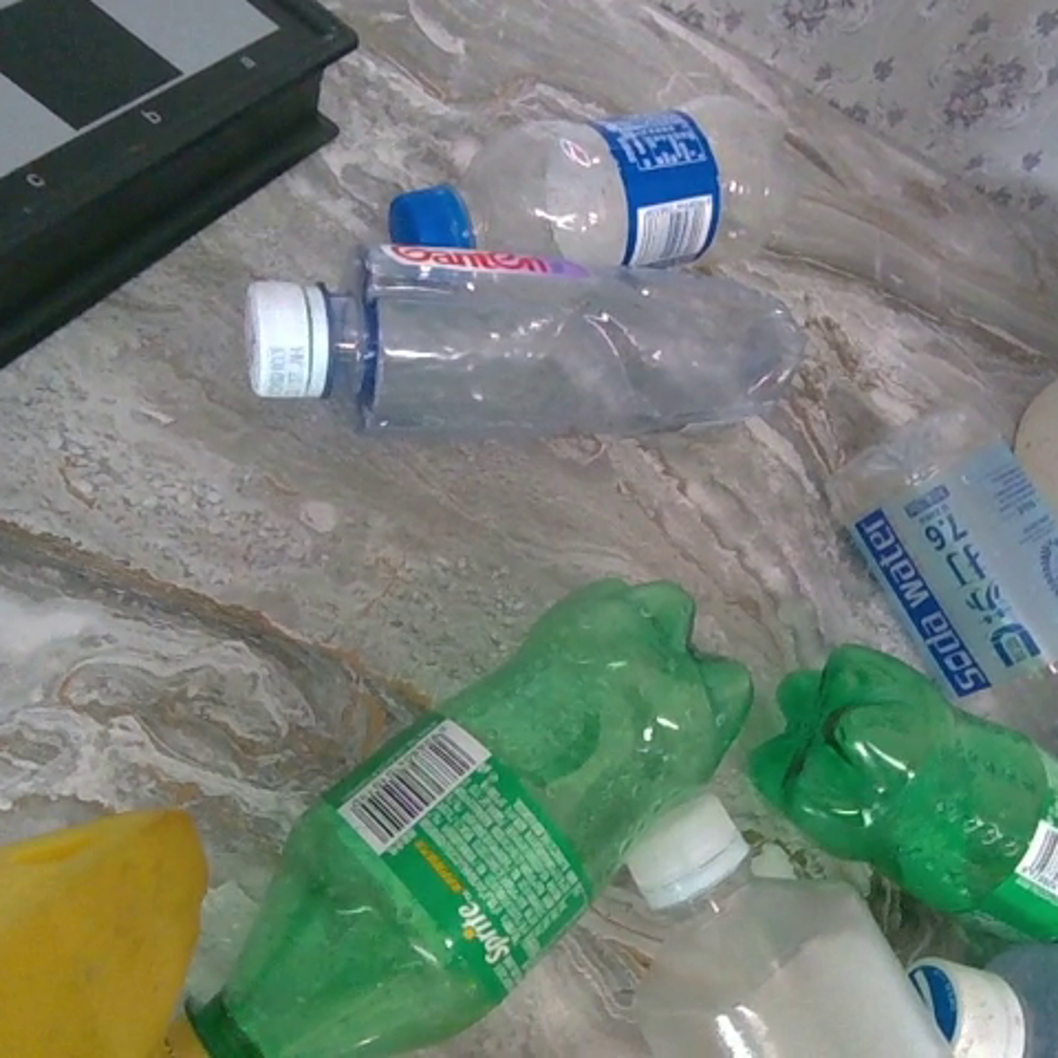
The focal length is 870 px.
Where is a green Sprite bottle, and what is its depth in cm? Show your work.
Pixel: (499, 827)
Opposite edges: (377, 752), (558, 933)
Size in pixels = √((558 − 377)² + (933 − 752)²) = 256 px
Real size ≈ 5.7 cm
Depth = focal length × real size ÷ size in pixels = 870 × 5.7 ÷ 256 = 19.4 cm
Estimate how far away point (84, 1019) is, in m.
0.076
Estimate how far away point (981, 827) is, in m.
0.246
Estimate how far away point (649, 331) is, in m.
0.274
